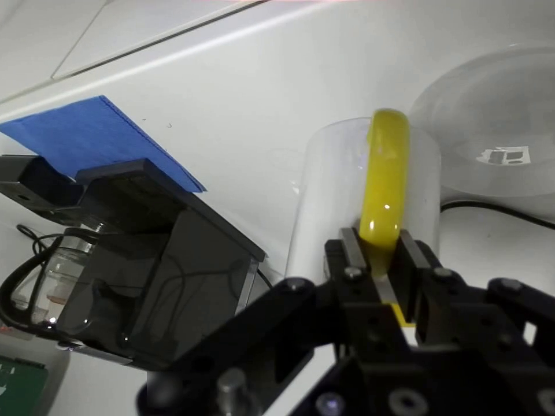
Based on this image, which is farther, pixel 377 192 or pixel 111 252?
pixel 111 252

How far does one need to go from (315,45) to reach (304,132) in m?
0.114

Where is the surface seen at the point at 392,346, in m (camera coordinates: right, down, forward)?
(0.025, 0.030, 0.086)

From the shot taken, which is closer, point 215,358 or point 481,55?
point 215,358

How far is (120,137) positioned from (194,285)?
0.793 ft

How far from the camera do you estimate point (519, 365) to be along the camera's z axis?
0.078 metres

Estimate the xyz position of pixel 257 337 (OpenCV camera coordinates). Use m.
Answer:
(-0.005, 0.032, 0.099)

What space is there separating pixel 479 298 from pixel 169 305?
51.5 centimetres

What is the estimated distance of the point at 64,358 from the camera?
3.701 ft

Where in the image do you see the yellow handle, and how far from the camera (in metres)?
(387,168), 0.156 metres

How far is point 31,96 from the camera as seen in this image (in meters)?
0.540

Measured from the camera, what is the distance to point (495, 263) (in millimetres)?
567

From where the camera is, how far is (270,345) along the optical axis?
4.03 inches

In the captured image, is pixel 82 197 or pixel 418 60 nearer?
pixel 418 60

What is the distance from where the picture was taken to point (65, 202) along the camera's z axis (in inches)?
24.65

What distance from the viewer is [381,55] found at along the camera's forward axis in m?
0.313

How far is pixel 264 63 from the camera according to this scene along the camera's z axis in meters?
0.353

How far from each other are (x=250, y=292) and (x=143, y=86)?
433mm
